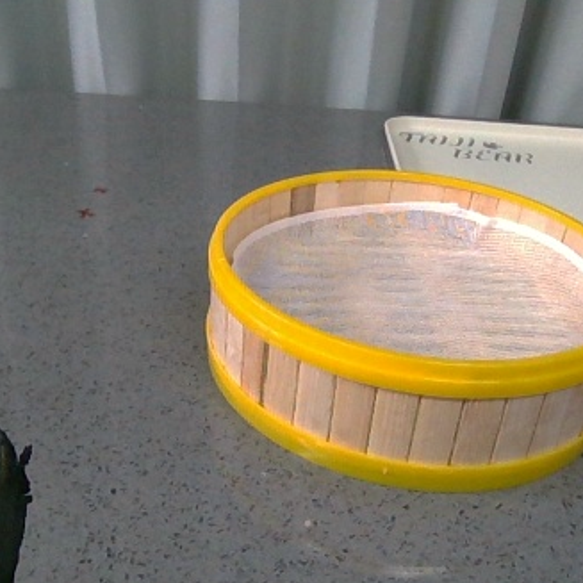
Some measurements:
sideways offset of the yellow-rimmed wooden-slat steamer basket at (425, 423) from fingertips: 64 millimetres right
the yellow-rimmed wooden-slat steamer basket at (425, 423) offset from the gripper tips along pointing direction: 161 millimetres
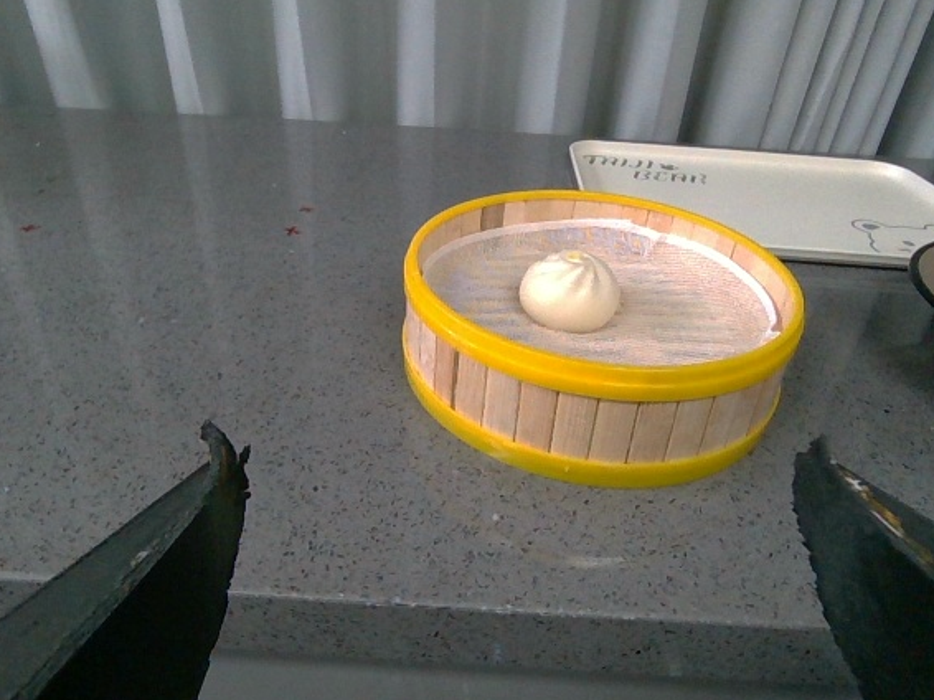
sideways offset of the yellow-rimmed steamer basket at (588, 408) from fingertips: 51 millimetres right
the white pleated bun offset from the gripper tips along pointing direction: 255 millimetres
